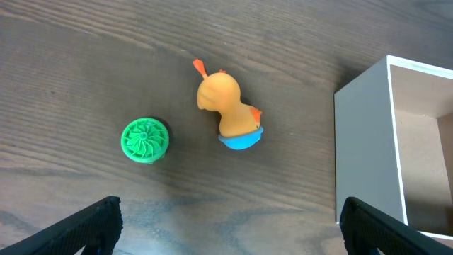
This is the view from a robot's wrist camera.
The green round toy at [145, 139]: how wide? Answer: 5.1 cm or so.
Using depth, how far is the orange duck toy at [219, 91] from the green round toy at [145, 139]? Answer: Around 9.9 cm, point to point.
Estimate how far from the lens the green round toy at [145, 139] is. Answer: Close to 25.4 cm.
